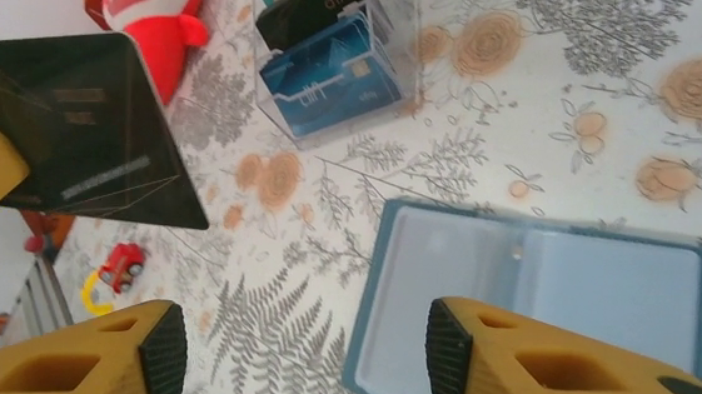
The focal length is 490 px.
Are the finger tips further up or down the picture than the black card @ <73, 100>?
down
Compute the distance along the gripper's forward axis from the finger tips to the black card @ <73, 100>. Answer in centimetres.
3.6 cm
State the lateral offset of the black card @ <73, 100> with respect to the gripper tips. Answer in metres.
left by 0.053 m
